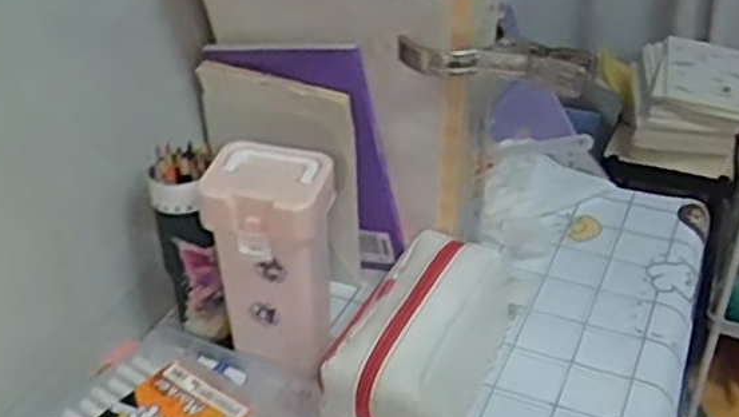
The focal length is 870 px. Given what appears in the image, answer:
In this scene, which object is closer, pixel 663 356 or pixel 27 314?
pixel 27 314

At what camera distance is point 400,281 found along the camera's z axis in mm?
662

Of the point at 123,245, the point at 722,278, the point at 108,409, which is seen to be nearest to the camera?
the point at 108,409

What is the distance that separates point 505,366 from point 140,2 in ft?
1.272

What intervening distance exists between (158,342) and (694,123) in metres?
0.961

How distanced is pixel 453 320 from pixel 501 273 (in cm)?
8.5

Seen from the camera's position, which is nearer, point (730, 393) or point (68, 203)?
point (68, 203)

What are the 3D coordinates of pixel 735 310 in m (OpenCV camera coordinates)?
(0.626, 0.175, 1.446)

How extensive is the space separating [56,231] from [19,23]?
15.1cm

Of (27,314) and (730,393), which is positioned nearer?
(27,314)

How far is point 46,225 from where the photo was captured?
0.607 meters

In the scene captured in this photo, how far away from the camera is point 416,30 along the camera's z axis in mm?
648

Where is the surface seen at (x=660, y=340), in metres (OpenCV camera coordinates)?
(0.248, 0.112, 0.723)

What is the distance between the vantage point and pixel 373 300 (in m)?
0.660

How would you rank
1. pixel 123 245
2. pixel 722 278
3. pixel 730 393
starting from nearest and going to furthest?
1. pixel 123 245
2. pixel 722 278
3. pixel 730 393

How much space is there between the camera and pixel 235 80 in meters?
0.696

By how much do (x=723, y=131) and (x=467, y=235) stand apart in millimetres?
737

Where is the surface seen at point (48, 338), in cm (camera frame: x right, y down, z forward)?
(-22.7, 9.3, 63.5)

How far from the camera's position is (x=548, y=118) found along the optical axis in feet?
3.741

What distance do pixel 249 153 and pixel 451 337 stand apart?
20.3 cm

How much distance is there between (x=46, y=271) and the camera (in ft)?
2.039

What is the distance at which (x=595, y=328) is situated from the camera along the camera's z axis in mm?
735

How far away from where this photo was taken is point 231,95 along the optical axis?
0.708 meters
